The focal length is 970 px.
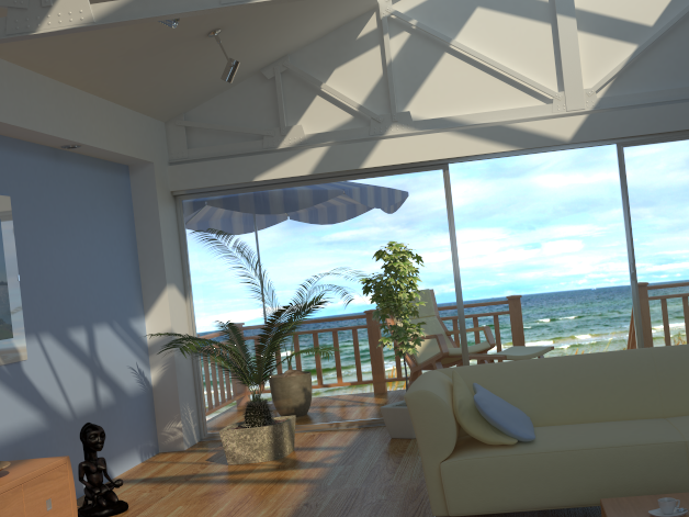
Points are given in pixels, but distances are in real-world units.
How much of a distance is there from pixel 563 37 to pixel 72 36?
3653 mm

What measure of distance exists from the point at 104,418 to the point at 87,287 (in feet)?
2.92

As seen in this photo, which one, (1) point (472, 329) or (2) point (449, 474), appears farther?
(1) point (472, 329)

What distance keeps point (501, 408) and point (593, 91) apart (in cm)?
356

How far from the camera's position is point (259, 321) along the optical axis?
7.77 meters

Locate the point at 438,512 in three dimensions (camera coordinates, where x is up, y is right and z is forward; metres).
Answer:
(-1.15, 0.43, 4.39)

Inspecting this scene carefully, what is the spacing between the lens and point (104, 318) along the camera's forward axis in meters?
6.76

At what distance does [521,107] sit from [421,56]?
87cm

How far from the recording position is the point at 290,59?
7699 mm

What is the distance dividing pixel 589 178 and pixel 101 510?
32.4 feet

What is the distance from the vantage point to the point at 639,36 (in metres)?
7.25

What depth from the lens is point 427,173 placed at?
7.55 metres

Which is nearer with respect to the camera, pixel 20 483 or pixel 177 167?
pixel 20 483

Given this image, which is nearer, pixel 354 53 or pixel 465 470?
pixel 465 470

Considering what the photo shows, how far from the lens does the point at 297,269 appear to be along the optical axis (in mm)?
7714

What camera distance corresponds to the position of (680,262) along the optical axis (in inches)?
283

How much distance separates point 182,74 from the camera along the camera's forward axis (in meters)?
6.93

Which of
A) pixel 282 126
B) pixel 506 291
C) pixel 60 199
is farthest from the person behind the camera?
pixel 506 291

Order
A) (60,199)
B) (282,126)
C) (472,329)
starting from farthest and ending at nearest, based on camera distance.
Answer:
(472,329), (282,126), (60,199)

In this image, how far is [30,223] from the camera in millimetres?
5860

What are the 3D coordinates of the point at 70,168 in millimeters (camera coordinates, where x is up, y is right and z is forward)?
(591, -1797, 6492)

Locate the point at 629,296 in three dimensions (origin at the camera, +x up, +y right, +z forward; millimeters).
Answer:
(-542, 4019, 13571)

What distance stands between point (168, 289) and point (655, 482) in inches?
170
